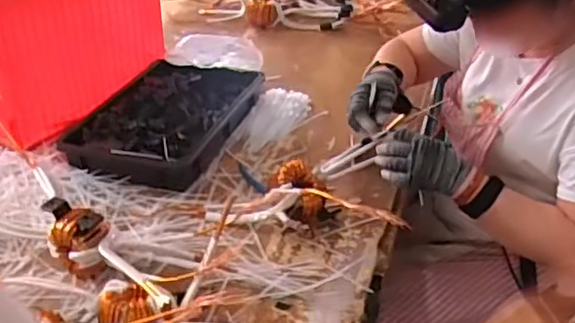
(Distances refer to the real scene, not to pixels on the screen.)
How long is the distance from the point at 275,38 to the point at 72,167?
0.725 metres

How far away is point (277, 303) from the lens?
0.778 meters

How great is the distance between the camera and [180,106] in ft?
3.863

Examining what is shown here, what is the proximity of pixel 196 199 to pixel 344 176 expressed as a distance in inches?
9.99

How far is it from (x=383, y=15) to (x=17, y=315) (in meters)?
1.520

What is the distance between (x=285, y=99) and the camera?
1246 millimetres

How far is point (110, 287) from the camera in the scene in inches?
27.98

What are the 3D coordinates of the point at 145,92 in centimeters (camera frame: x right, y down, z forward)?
(-27.8, -13.6, 119.4)

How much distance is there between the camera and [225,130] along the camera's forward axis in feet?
3.672

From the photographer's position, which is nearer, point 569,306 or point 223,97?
point 569,306

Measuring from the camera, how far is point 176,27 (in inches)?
66.10

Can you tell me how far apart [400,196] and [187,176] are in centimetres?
35.2

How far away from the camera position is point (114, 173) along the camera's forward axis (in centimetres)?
102.8

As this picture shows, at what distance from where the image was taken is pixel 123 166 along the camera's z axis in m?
1.019

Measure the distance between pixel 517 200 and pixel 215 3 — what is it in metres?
1.145

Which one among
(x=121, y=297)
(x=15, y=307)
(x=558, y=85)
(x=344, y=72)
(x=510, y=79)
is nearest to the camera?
(x=15, y=307)

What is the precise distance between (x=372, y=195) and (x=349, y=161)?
97 millimetres

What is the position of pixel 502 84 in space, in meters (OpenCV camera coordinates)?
(0.359, -0.130, 1.021)

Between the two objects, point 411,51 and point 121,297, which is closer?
point 121,297

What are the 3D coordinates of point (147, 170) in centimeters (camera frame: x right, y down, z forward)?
(-23.2, 1.5, 100.6)

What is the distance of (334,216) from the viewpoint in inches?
37.24

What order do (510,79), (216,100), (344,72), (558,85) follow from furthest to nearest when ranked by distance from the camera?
1. (344,72)
2. (216,100)
3. (510,79)
4. (558,85)

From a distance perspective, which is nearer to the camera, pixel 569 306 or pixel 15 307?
pixel 15 307
